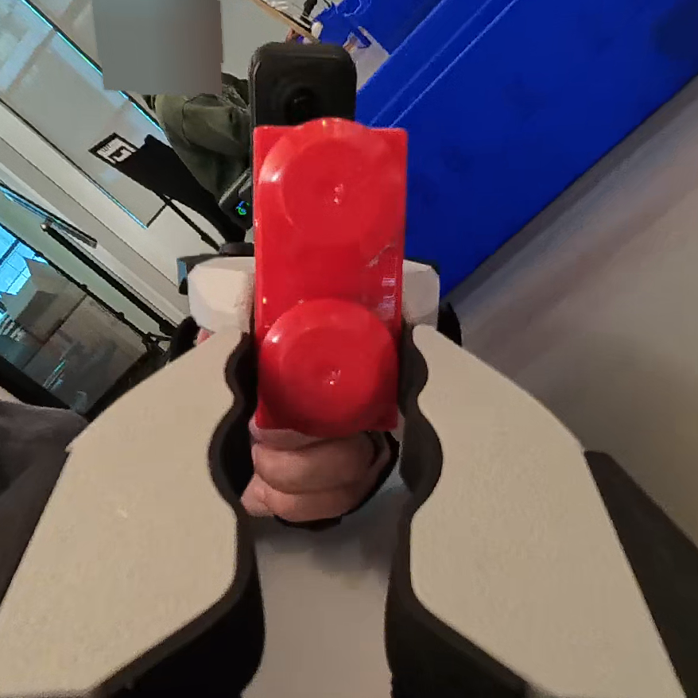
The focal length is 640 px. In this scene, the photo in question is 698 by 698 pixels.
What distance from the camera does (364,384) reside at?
0.118 m

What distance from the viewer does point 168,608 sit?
0.222 ft

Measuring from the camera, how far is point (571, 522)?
0.267ft

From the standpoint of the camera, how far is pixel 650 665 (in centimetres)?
6.4

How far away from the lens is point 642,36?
1.150 feet

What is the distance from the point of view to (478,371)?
0.367ft

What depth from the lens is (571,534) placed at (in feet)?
0.262
